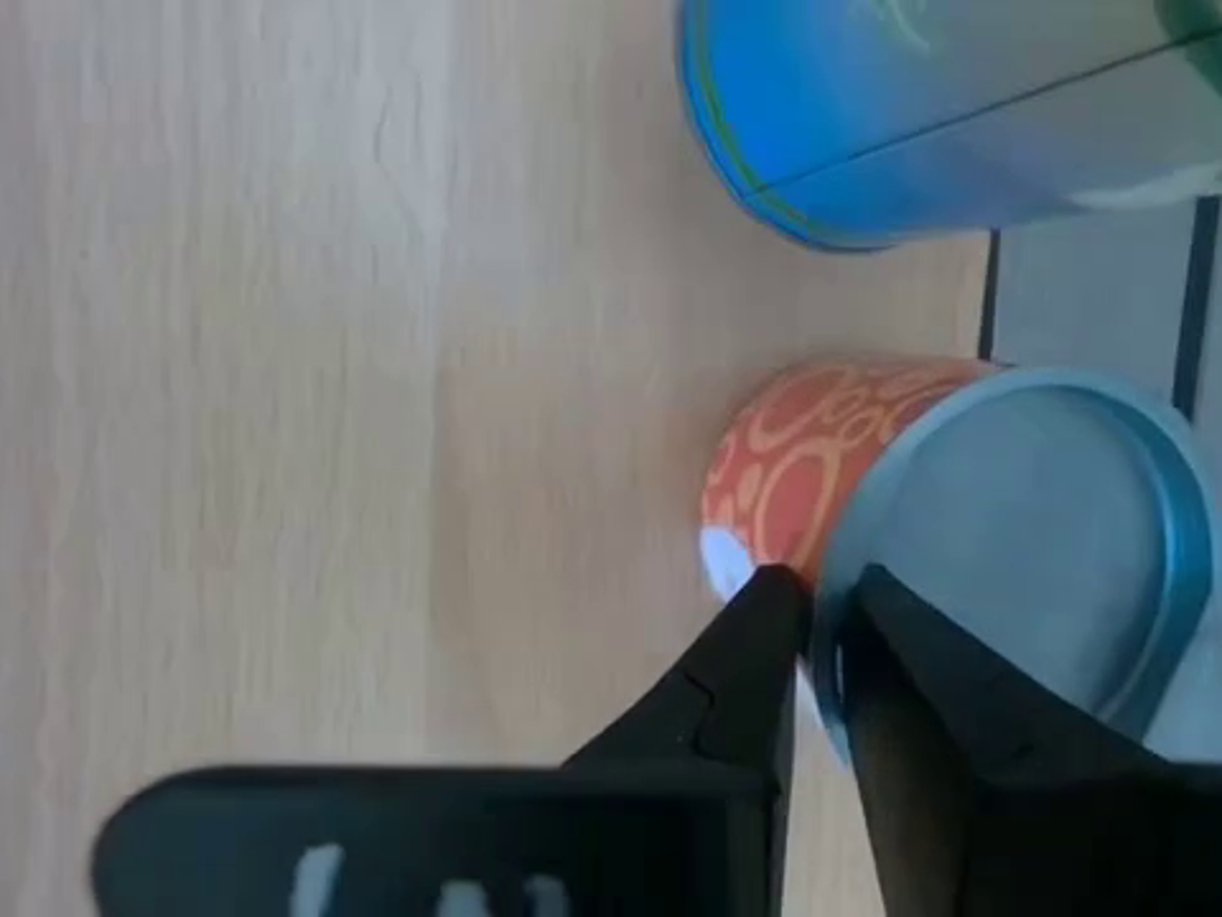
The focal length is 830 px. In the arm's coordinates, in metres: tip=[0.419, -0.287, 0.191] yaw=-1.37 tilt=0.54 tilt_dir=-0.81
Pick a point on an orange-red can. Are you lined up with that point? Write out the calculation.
Orange-red can: at (790, 472)
Going straight down, the gripper lands at: (670, 544)
Error right in the image ≈ 0.004 m
Error up in the image ≈ 0.015 m
Image right, in the arm's axes = (cos(yaw), sin(yaw)) = (cos(-1.37), sin(-1.37)) = (0.199, -0.980)
Image up, in the arm's axes = (-sin(yaw), cos(yaw)) = (0.980, 0.199)
Move = error right × image right + error up × image up = 0.004 × (0.199, -0.980) + 0.015 × (0.980, 0.199) = (0.015, -0.001) m
New position = tip + move = (0.419, -0.287) + (0.015, -0.001) = (0.434, -0.288) m
Distance to move = √(0.015² + (-0.001)²) = 0.015 m
Lined up (within 0.02 m)? 0.015 < 0.02, so yes
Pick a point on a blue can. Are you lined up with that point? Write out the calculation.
Blue can: at (981, 115)
Going straight down, the gripper lands at: (670, 544)
Error right in the image ≈ 0.011 m
Error up in the image ≈ 0.059 m
Image right, in the arm's axes = (cos(yaw), sin(yaw)) = (cos(-1.37), sin(-1.37)) = (0.199, -0.980)
Image up, in the arm's axes = (-sin(yaw), cos(yaw)) = (0.980, 0.199)
Move = error right × image right + error up × image up = 0.011 × (0.199, -0.980) + 0.059 × (0.980, 0.199) = (0.060, 0.001) m
New position = tip + move = (0.419, -0.287) + (0.060, 0.001) = (0.479, -0.286) m
Distance to move = √(0.060² + 0.001²) = 0.060 m
Lined up (within 0.02 m)? 0.060 ≥ 0.02, so no
